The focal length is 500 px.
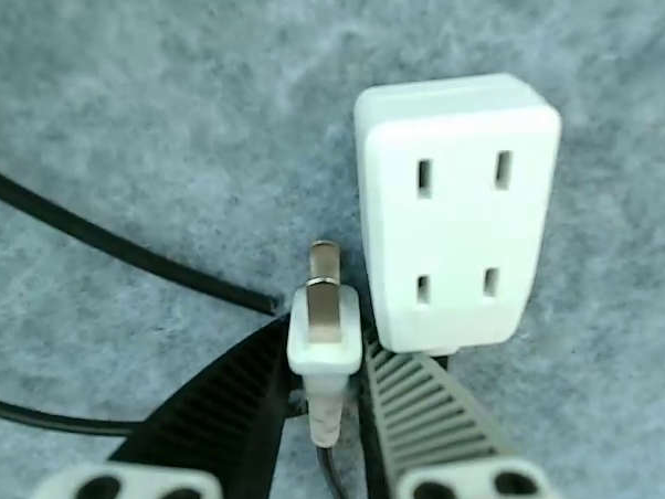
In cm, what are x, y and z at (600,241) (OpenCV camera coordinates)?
(5.5, -0.2, 10.3)

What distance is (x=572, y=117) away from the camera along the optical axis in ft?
0.294

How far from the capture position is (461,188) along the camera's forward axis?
0.079 metres

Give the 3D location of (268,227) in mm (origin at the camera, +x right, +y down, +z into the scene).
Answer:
(-13, -4, 99)

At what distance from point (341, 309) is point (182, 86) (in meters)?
0.053

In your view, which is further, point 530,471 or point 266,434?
point 266,434

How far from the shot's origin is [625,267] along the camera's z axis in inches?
4.23

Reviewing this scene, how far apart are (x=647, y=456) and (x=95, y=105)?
17.1 cm

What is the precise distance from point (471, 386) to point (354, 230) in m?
0.057

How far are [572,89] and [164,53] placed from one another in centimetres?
6.9

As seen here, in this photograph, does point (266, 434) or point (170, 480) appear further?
point (266, 434)

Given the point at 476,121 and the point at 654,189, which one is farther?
the point at 654,189

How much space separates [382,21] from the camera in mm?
79

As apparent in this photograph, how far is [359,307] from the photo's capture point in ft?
0.366

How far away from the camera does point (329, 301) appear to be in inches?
3.83

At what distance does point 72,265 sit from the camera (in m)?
0.100

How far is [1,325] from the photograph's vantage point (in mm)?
105

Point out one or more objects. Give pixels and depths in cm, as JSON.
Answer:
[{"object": "white two-prong plug", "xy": [323, 324], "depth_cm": 10.0}, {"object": "outlet adapter", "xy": [454, 213], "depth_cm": 8.2}, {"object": "carpet", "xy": [145, 123], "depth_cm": 8.6}]
